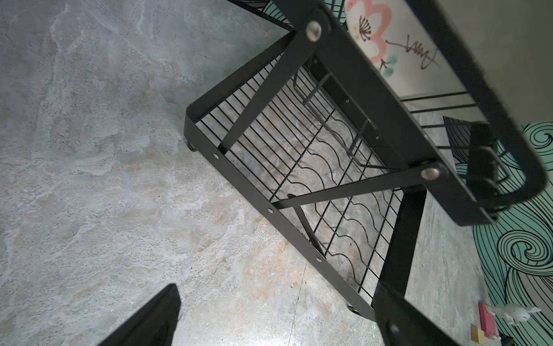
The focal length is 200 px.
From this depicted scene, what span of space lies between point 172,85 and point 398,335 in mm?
355

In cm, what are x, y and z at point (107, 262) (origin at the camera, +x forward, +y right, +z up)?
(22.4, -18.9, -9.3)

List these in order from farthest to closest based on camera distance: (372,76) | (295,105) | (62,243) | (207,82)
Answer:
(295,105) → (207,82) → (62,243) → (372,76)

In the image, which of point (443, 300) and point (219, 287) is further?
point (443, 300)

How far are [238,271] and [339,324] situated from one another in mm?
198

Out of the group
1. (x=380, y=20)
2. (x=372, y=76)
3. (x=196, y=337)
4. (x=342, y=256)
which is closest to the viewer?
(x=372, y=76)

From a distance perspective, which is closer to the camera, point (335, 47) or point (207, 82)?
point (335, 47)

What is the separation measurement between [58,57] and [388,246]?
60.8cm

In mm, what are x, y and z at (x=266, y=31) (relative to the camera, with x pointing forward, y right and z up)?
(424, -22, 274)

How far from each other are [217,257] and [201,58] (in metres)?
0.297

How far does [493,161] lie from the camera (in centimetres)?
12.9

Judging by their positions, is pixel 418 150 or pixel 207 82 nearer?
pixel 418 150

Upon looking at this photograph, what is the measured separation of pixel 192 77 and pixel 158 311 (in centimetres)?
32.5

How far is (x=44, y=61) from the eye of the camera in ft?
0.794

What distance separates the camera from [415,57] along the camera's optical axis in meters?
0.176

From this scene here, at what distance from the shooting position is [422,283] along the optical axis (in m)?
0.458

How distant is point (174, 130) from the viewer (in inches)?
11.44

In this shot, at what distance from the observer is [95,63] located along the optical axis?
26.6cm

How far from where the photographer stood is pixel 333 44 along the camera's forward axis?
0.099 metres

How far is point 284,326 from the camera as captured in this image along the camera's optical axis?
29.4 cm

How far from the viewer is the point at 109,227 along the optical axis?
232 mm

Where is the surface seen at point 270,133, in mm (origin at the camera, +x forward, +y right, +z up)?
(359, -12, 65)

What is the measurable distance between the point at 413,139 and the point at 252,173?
24.7 cm
